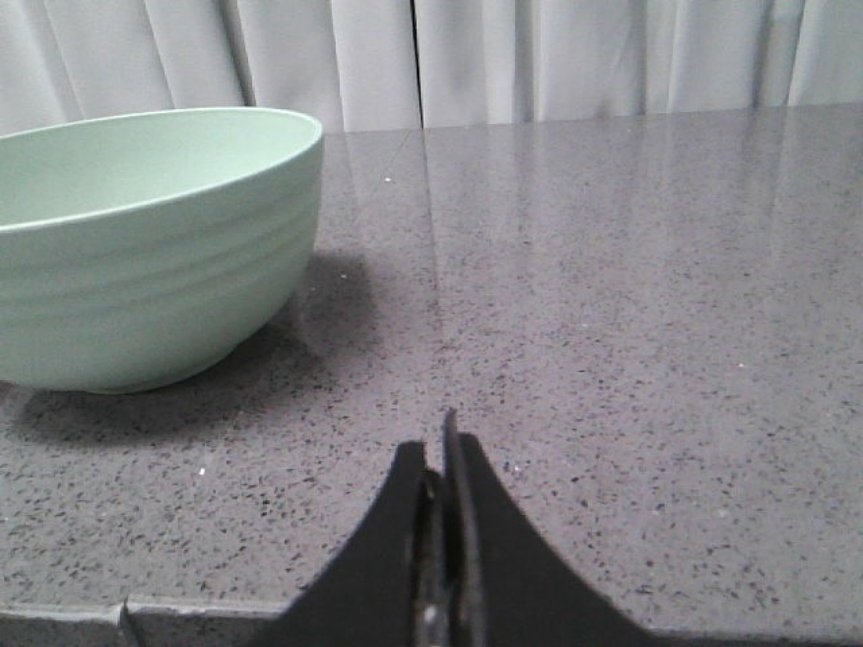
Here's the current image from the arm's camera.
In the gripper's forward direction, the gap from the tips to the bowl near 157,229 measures 4.8 in.
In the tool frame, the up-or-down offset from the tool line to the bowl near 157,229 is 0.7 in up.
